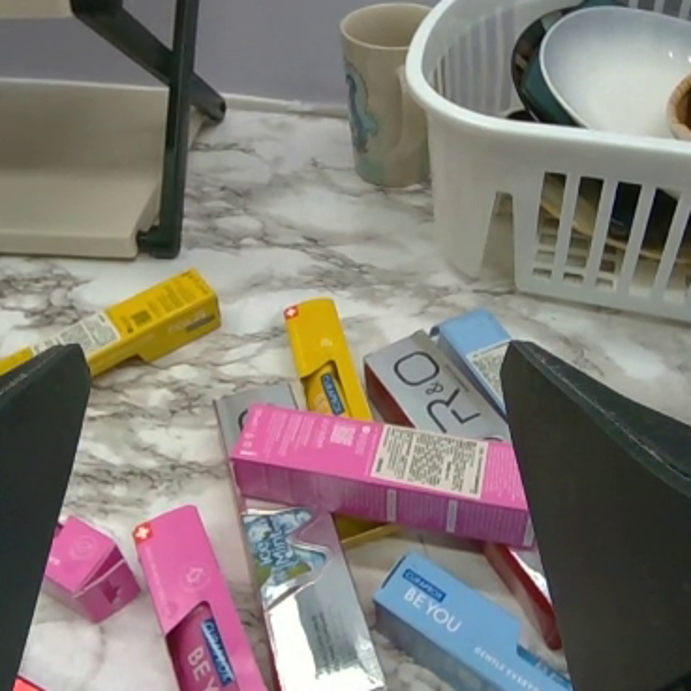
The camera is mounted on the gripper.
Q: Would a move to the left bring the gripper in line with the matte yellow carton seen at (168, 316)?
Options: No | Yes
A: Yes
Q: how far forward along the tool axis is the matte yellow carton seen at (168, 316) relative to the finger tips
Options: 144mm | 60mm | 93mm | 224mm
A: 224mm
